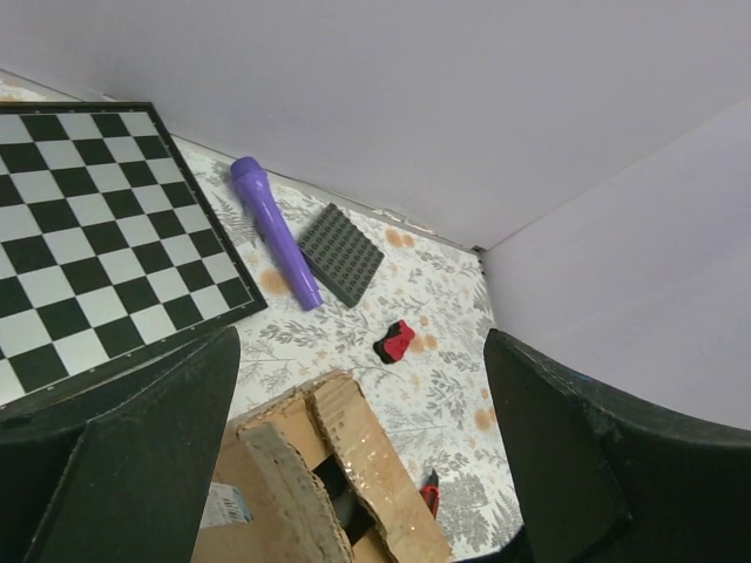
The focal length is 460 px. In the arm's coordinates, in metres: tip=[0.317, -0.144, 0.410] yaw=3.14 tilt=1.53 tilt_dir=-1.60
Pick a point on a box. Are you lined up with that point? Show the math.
Box: pixel (283, 454)
Going straight down, the gripper lands at: (80, 510)
Offset right in the picture ~ 0.051 m
Offset up in the picture ~ 0.003 m
Picture right, in the arm's axes = (cos(yaw), sin(yaw)) = (cos(3.14), sin(3.14)) = (-1.000, 0.002)
Picture up, in the arm's axes = (-sin(yaw), cos(yaw)) = (-0.002, -1.000)
Move = offset right * picture right + offset up * picture up = 0.051 * (-1.000, 0.002) + 0.003 * (-0.002, -1.000) = (-0.051, -0.003) m
New position = tip + move = (0.317, -0.144) + (-0.051, -0.003) = (0.266, -0.147) m
Distance to move = sqrt((-0.051)**2 + (-0.003)**2) = 0.051 m
Lined up (within 0.02 m)? 0.051 >= 0.02, so no
